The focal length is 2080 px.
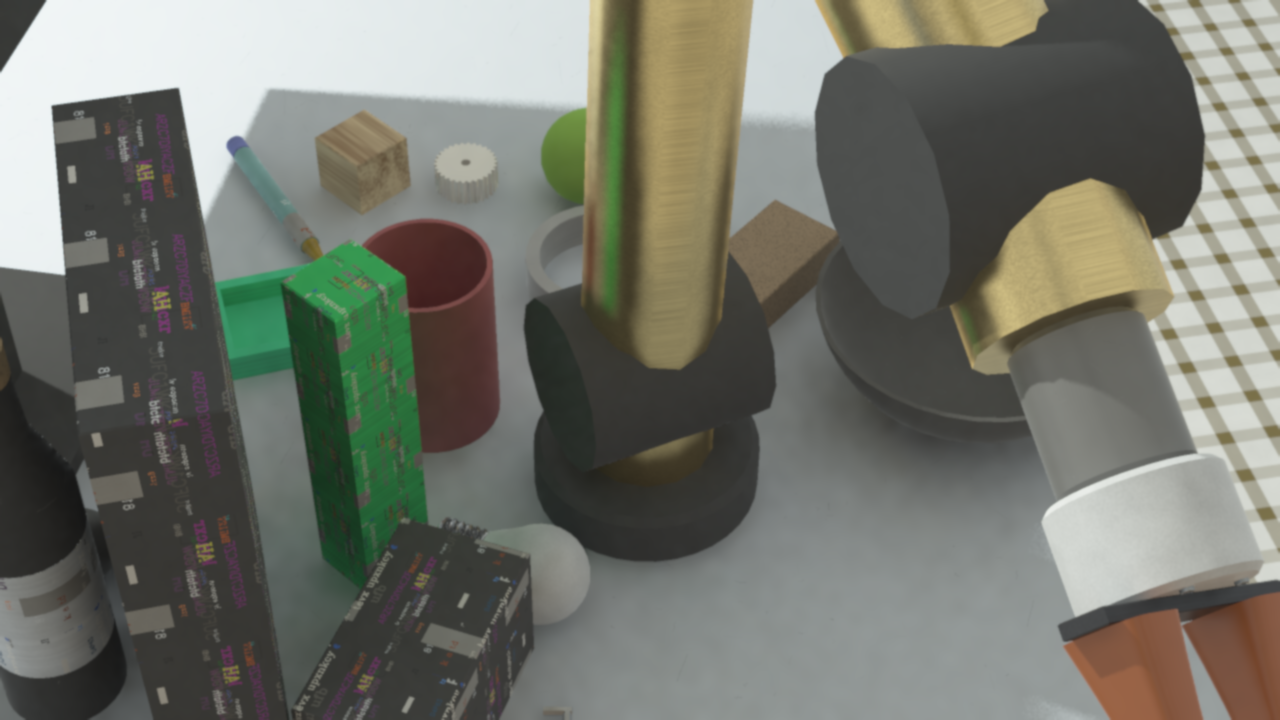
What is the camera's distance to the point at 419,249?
3.751 ft

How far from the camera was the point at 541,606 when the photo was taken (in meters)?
1.041

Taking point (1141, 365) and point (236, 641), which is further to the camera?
point (236, 641)

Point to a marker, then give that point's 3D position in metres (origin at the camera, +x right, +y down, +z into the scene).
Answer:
[274,197], at (-0.226, -0.101, 1.290)

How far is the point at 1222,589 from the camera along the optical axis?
27.07 inches

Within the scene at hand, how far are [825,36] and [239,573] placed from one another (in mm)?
717

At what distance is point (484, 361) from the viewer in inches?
44.48

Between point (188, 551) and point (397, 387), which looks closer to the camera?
point (188, 551)

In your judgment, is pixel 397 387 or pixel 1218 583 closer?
pixel 1218 583

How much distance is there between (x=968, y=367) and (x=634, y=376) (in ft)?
0.856

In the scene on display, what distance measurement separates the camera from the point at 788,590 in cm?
108.9

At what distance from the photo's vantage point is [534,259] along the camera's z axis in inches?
48.58

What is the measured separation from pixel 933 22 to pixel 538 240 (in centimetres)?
57.2

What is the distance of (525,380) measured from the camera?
119.7 cm

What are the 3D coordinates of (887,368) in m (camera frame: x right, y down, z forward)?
(0.142, 0.005, 1.198)

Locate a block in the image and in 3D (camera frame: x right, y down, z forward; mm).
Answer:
(363, 161), at (-169, -121, 1272)

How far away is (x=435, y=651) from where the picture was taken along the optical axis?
37.96 inches

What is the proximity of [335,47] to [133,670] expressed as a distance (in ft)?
1.725

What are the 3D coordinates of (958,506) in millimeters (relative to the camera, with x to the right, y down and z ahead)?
(173, 80, 1132)
